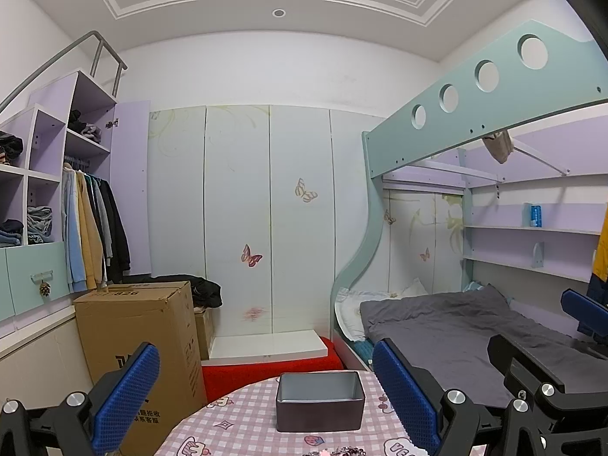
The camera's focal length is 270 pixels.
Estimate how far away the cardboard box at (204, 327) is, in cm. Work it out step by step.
Real span ≈ 26.8 cm
Endpoints: (202, 307), (208, 359)
Span in pixels = √((208 - 202)² + (359 - 307)²) = 52 px
Distance = focal length × real span / span in pixels = 270 × 26.8 / 52 = 139.2 cm
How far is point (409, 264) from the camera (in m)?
1.627
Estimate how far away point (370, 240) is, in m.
1.573
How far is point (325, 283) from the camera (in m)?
1.618
